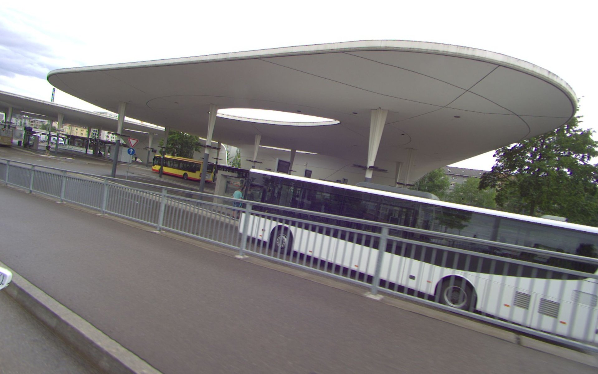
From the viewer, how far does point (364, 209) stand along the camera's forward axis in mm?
12184

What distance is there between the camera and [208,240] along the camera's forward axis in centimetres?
1208

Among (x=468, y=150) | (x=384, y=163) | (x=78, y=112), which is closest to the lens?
(x=468, y=150)

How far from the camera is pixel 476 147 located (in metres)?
19.9

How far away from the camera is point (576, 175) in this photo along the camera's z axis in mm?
17497

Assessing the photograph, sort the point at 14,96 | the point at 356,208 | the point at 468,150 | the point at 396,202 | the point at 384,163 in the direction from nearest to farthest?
the point at 396,202, the point at 356,208, the point at 468,150, the point at 384,163, the point at 14,96

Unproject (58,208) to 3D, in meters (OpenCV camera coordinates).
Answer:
(-6.72, 0.34, 8.53)

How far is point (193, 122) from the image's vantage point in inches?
1221

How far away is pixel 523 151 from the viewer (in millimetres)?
18887

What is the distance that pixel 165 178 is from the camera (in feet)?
139

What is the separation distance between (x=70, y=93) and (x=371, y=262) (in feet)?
107

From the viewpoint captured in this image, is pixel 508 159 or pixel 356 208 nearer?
pixel 356 208

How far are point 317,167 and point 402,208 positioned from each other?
42.3 m

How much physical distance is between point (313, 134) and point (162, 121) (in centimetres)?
1919

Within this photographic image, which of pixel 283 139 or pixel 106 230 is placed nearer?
pixel 106 230

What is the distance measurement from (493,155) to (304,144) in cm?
1764

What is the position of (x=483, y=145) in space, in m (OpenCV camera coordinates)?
(11.42, -3.01, 19.12)

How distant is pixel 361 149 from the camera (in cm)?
2909

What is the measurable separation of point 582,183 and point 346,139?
1532 centimetres

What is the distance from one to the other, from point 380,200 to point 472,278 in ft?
11.3

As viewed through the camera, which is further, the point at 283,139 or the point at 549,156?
the point at 283,139

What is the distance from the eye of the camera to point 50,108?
4724 centimetres

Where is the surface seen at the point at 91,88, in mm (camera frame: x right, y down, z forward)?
(-16109, -7945, 23678)
